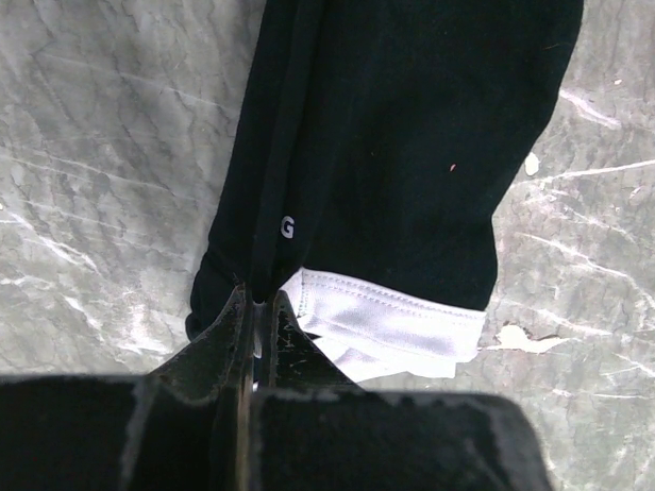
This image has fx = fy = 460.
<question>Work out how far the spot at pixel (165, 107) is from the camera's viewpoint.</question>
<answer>That's 14.8 cm.</answer>
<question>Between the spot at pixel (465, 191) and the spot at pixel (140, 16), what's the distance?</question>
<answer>I'd say 12.1 cm.</answer>
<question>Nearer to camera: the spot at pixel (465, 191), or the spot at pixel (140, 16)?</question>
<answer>The spot at pixel (140, 16) is closer.</answer>
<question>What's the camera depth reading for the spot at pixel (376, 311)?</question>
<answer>Looks like 16.9 cm.</answer>
